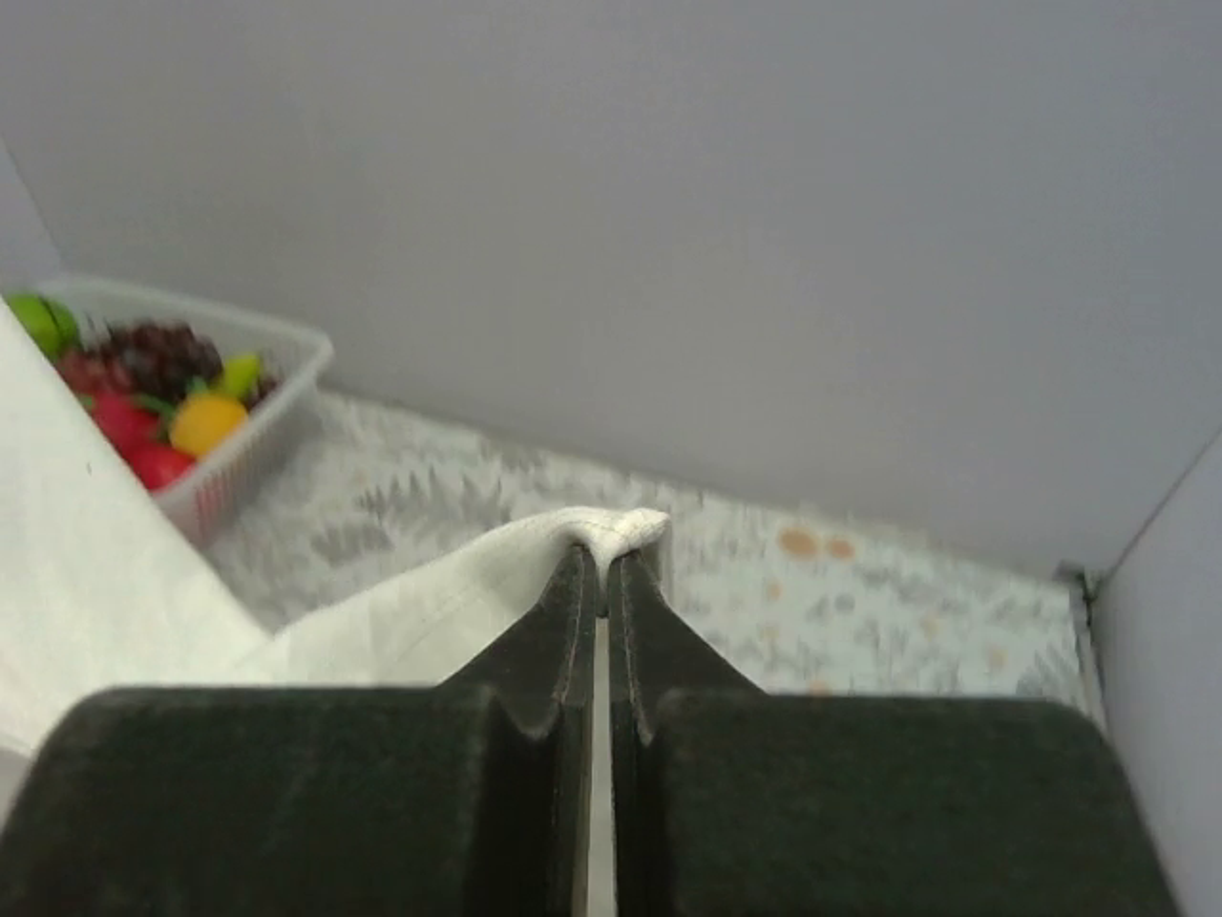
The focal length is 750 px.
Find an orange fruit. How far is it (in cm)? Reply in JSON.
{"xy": [210, 415], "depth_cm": 64.4}
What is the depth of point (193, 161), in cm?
73.8
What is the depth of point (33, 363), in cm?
30.4
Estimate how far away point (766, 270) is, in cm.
62.6
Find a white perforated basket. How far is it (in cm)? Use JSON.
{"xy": [294, 352], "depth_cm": 74.8}
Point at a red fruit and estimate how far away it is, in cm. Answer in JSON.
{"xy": [125, 425], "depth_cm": 64.0}
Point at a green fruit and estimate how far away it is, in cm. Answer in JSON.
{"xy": [48, 323], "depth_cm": 70.7}
